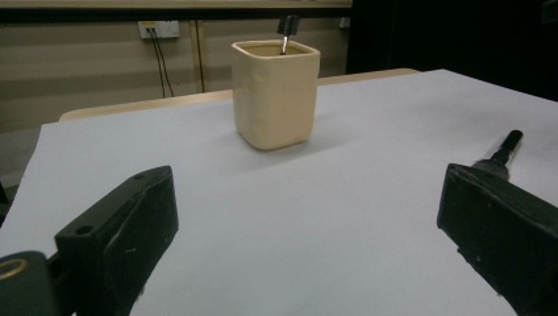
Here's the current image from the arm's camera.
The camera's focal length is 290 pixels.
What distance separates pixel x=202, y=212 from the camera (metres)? 0.25m
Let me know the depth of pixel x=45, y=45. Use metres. 1.12m
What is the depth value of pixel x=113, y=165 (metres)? 0.30m
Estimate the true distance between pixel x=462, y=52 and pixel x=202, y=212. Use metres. 1.29m
